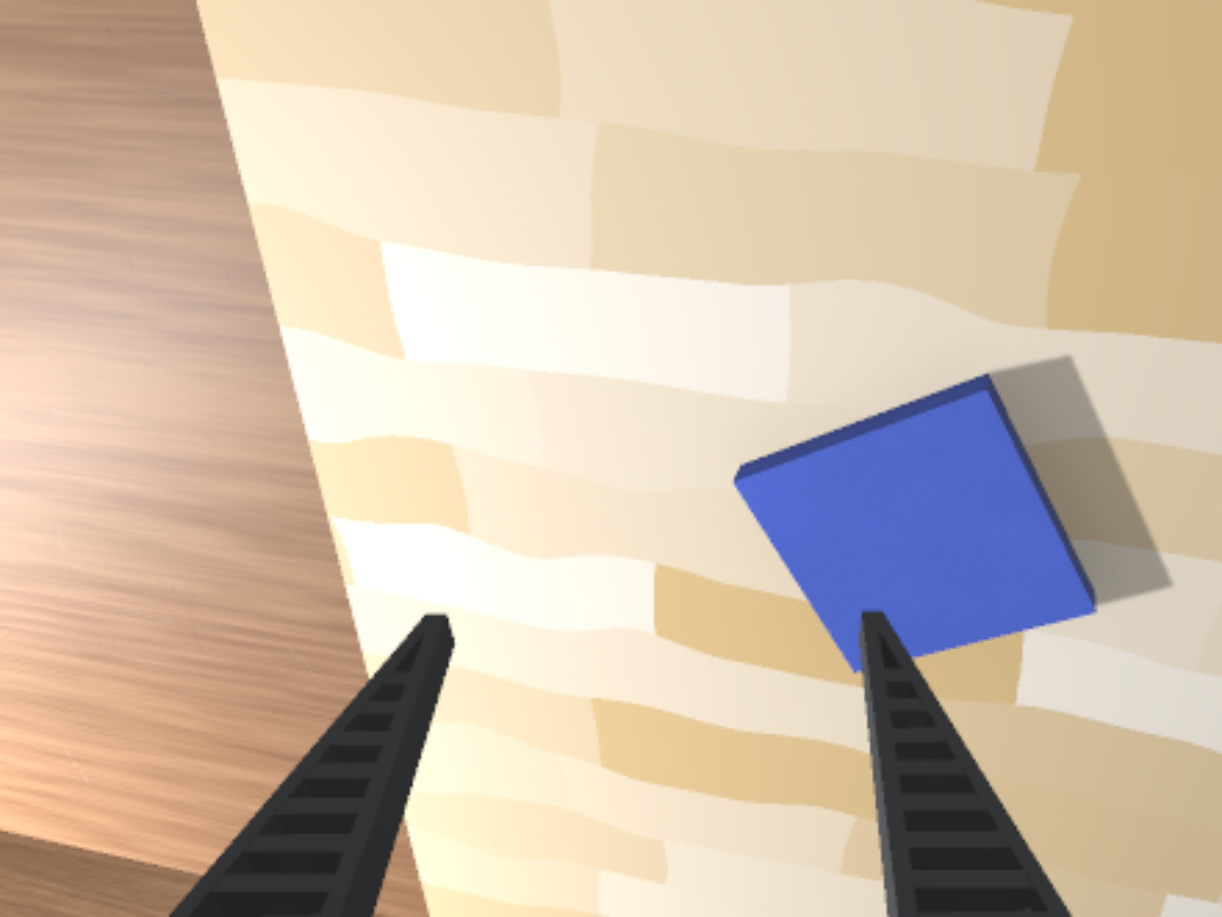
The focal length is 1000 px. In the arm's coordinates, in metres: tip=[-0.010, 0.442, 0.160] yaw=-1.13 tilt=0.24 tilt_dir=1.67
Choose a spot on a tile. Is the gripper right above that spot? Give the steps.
Tile: at (921, 524)
Spot straight below the gripper: (759, 403)
Gap right in the picture ≈ 0.035 m
Gap up in the picture ≈ -0.020 m
Picture right, in the arm's axes = (cos(yaw), sin(yaw)) = (cos(-1.13), sin(-1.13)) = (0.427, -0.904)
Picture up, in the arm's axes = (-sin(yaw), cos(yaw)) = (0.904, 0.427)
Move = gap right × picture right + gap up × picture up = 0.035 × (0.427, -0.904) + (-0.020) × (0.904, 0.427) = (-0.003, -0.040) m
Goal = tip + move = (-0.010, 0.442) + (-0.003, -0.040) = (-0.013, 0.402) m
Distance to move = √((-0.003)² + (-0.040)²) = 0.040 m
Lined up (within 0.02 m)? 0.040 ≥ 0.02, so no
